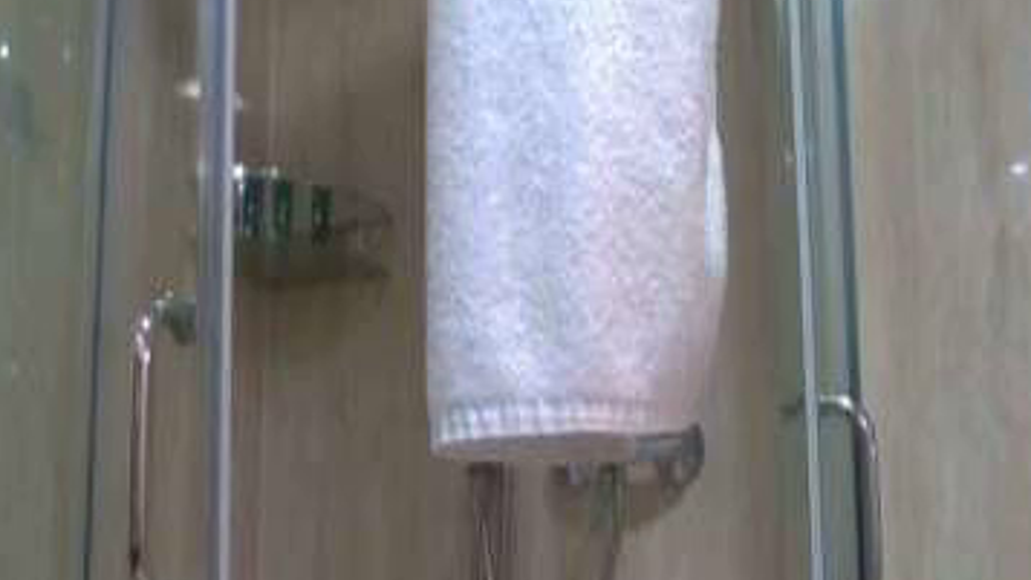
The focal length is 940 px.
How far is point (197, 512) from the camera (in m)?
0.557
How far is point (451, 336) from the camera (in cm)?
48.9
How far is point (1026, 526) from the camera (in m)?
1.069
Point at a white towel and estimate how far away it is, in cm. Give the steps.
Location: (579, 243)
Edges: (428, 92), (714, 92)
Apparent span = 714 − 428 = 286 px
Actual span ≈ 15.5 cm
Depth = focal length × actual span / apparent span = 940 × 15.5 / 286 = 50.9 cm
